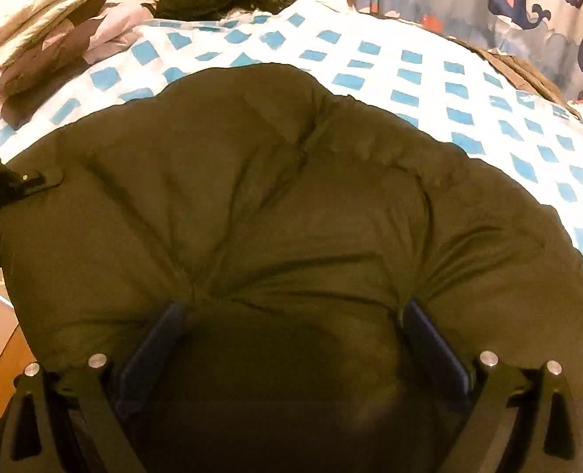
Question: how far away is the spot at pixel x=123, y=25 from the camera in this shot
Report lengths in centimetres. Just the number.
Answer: 33.7

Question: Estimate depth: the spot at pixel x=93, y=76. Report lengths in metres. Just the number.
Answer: 0.348

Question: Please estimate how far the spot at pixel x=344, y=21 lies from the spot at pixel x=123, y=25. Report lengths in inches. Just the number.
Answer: 23.1

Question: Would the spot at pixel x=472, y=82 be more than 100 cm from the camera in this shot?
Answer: no

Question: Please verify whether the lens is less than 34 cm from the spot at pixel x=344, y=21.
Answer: no

